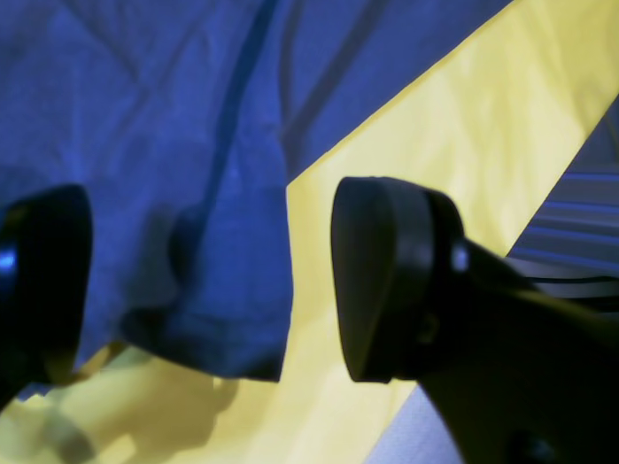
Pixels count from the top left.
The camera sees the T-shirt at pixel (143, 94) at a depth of 5.8 inches.
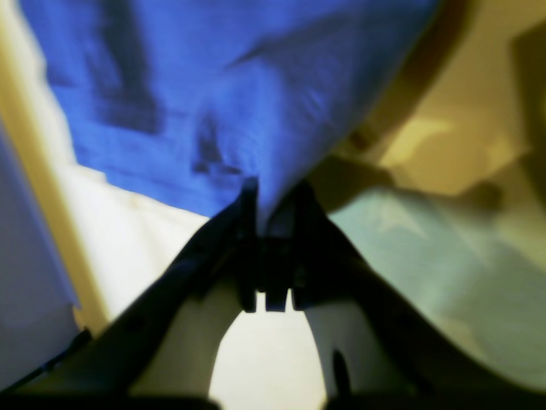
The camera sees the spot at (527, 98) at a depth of 3.3 inches.
